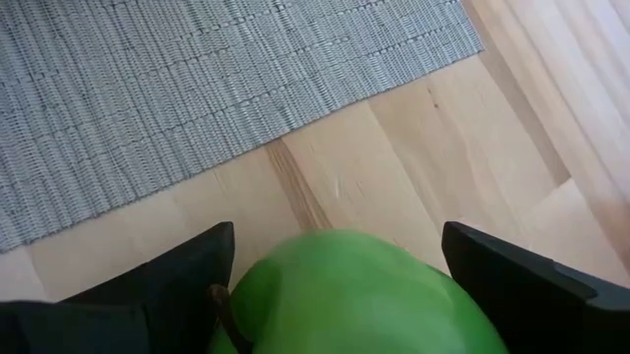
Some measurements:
depth of the surface at 94,164 ... 0.11 meters
farther of the surface at 328,87 and the surface at 559,148 ... The surface at 559,148
lens-to-surface at 31,66 distance ... 0.11 meters
the surface at 327,152 depth value ... 0.14 meters
far object the surface at 628,171 vs the surface at 248,185 ... The surface at 628,171
